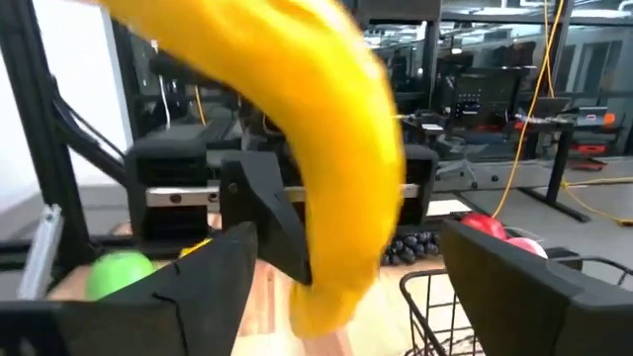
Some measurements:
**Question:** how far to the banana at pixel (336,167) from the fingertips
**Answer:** That's about 0.025 m.

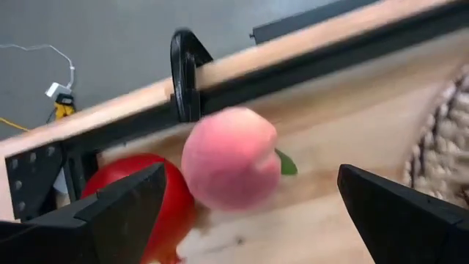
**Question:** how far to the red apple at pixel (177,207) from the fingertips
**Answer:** That's about 0.075 m.

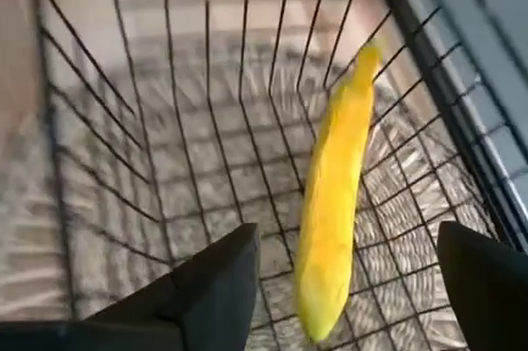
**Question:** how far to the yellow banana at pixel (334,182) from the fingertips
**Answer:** That's about 0.126 m.

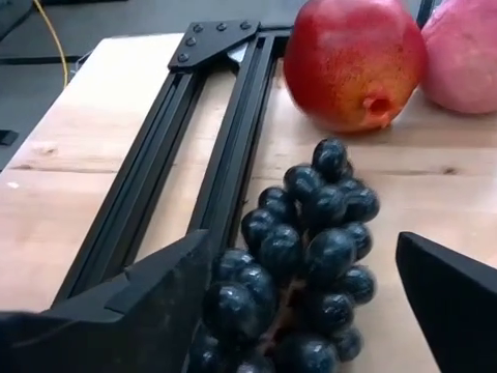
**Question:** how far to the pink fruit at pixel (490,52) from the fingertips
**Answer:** That's about 0.146 m.

